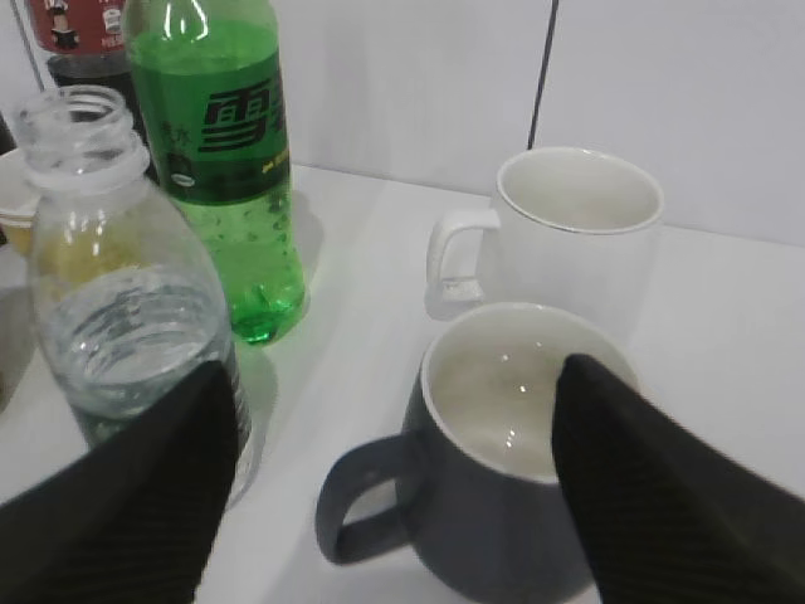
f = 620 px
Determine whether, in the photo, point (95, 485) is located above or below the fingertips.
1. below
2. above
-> 1
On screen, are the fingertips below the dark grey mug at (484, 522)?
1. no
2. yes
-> 1
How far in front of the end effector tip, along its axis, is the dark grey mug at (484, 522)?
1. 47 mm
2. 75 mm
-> 1
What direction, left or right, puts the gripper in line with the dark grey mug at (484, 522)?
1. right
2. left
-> 1
